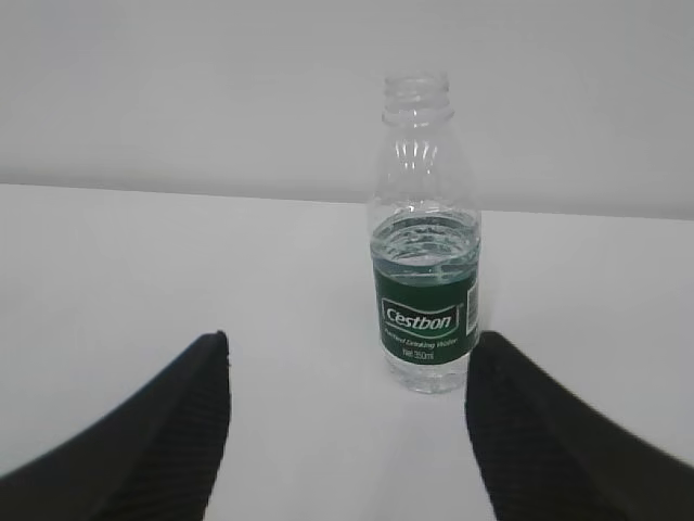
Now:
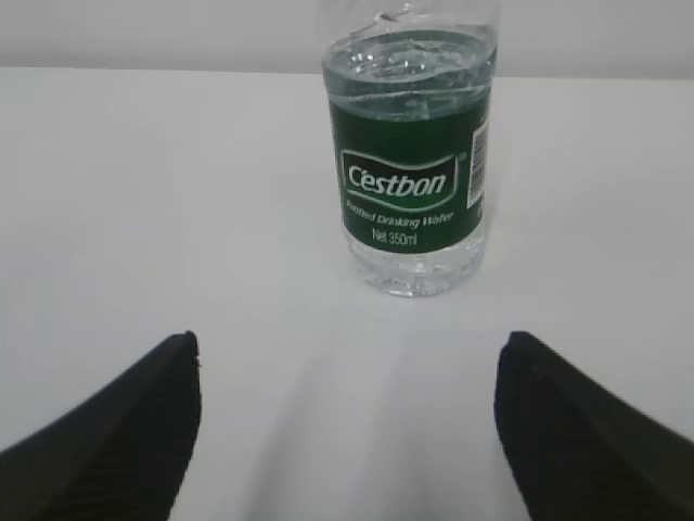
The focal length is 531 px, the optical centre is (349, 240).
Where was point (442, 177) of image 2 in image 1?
[449, 318]
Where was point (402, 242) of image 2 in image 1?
[423, 357]
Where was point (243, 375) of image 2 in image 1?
[316, 450]
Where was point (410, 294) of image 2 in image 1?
[429, 392]
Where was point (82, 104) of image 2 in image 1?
[168, 225]
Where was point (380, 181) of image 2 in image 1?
[408, 319]
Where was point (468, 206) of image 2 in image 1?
[467, 334]
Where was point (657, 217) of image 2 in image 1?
[605, 335]
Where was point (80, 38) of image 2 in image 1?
[161, 167]
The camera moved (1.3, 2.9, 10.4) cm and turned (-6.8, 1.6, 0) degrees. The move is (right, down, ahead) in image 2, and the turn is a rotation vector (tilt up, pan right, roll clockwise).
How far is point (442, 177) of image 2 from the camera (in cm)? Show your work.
In image 1: (449, 318)
Lens distortion: small
Corrected for the turn = (449, 318) rotated by (6.8, -1.6, 0) degrees = (433, 254)
Shift in y = 254 − 177 = 77 px
Pixels from centre = 254 − 240 = 14 px
Depth = (focal length × move down − pixels from centre × move ahead) / shift = (531 × 2.9 − 14 × 10.4) / 77 = (1539.9 − 145.6) / 77 = 1394.3 / 77 = 18.1 cm
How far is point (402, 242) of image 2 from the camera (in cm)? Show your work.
In image 1: (423, 357)
Lens distortion: small
Corrected for the turn = (423, 357) rotated by (6.8, -1.6, 0) degrees = (407, 292)
Shift in y = 292 − 242 = 50 px
Pixels from centre = 292 − 240 = 52 px
Depth = (focal length × move down − pixels from centre × move ahead) / shift = (531 × 2.9 − 52 × 10.4) / 50 = (1539.9 − 540.8) / 50 = 999.1 / 50 = 20.0 cm
